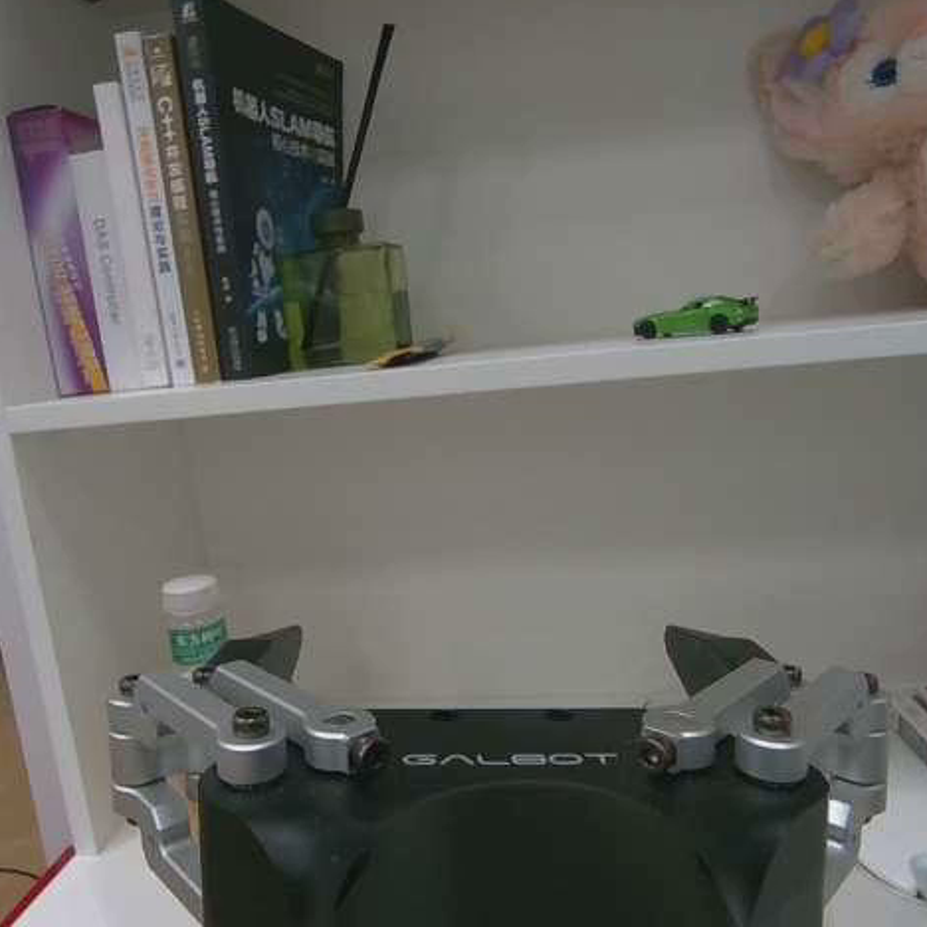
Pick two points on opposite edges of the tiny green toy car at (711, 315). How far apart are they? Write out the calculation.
True span: about 7.8 cm
Edges: (636, 322), (758, 312)
Span in pixels = sqrt((758 - 636)^2 + (322 - 312)^2) = 122 px
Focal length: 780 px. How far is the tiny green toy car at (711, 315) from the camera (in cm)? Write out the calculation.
Distance from the camera = focal length * true span / span in pixels = 780 * 7.8 / 122 = 49.9 cm
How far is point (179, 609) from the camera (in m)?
0.555
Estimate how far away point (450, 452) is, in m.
0.728
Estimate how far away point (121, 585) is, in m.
0.643
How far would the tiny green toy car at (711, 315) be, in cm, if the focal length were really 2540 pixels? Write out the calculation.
Distance from the camera = focal length * true span / span in pixels = 2540 * 7.8 / 122 = 162.4 cm
